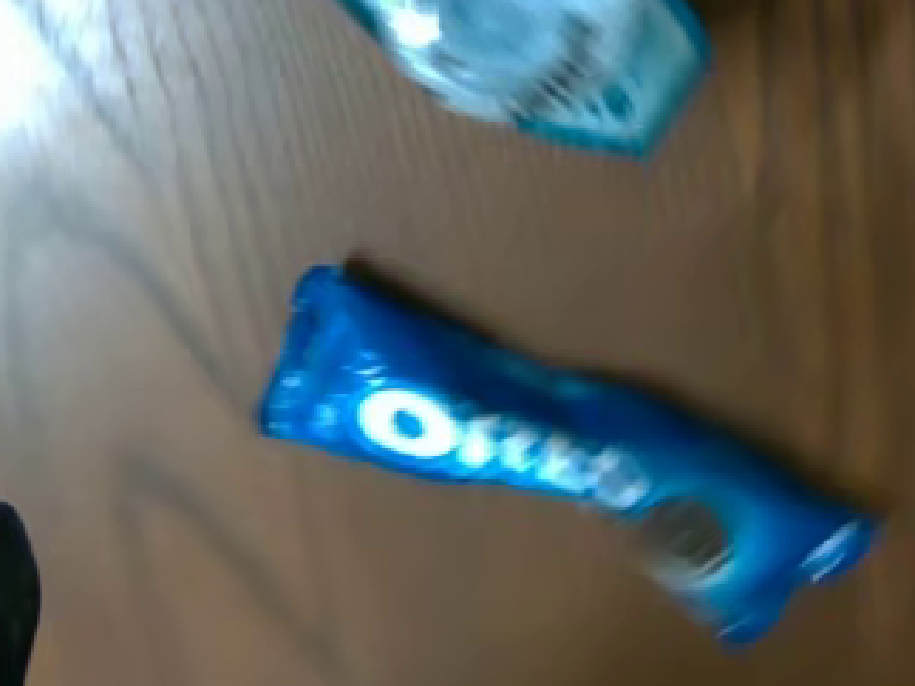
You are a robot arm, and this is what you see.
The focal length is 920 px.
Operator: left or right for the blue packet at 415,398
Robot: left
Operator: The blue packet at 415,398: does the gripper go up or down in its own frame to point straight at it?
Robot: down
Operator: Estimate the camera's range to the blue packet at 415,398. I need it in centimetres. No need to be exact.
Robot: 27
